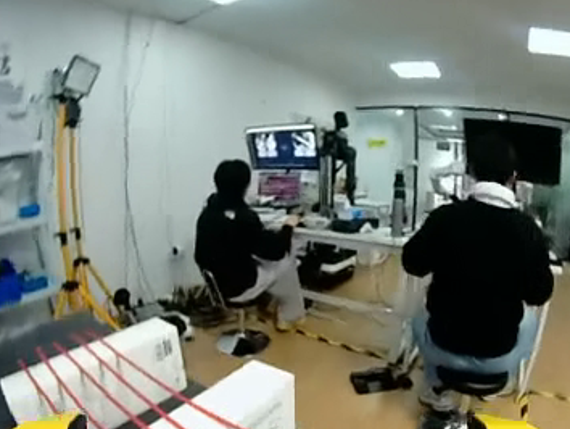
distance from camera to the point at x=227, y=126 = 140.5 in
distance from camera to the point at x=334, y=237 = 74.6 in
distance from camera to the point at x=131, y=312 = 79.9 in
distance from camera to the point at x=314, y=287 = 125.0 in
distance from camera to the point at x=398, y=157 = 225.2 in
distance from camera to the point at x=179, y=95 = 117.6 in
